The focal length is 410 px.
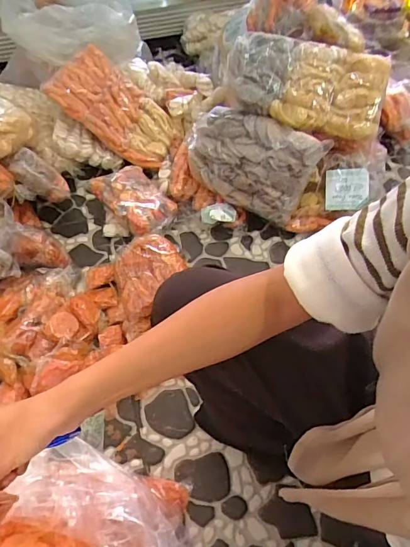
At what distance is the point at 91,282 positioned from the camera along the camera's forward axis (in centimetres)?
85.8

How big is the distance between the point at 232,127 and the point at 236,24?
26.4cm

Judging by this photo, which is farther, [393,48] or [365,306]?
[393,48]

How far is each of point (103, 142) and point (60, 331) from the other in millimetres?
486

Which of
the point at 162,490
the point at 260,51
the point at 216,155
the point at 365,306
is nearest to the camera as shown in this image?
the point at 365,306

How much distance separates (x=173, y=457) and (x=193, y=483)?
5.2 centimetres

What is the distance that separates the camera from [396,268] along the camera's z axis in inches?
10.94

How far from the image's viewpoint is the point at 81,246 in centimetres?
93.7

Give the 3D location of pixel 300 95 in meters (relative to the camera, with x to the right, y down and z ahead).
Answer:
(0.188, -0.349, 0.801)

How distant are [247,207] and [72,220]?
42.1 centimetres

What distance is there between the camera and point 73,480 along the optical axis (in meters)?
0.570

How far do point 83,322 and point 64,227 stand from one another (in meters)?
0.291

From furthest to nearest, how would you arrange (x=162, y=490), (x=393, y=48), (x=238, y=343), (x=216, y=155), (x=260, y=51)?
(x=393, y=48), (x=216, y=155), (x=260, y=51), (x=162, y=490), (x=238, y=343)

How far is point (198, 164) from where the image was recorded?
89.1 cm

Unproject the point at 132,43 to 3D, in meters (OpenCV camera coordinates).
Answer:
(-0.188, -0.599, 1.064)

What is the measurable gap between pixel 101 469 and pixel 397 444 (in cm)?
44.4

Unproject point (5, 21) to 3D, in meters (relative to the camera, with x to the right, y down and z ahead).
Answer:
(-0.464, -0.586, 0.950)

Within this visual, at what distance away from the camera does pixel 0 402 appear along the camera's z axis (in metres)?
0.712

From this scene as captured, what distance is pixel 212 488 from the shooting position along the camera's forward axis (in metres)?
0.665

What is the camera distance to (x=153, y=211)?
0.888 m

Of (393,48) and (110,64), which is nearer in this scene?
(110,64)

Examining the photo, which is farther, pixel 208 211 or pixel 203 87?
pixel 203 87

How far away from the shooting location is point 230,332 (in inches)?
14.38
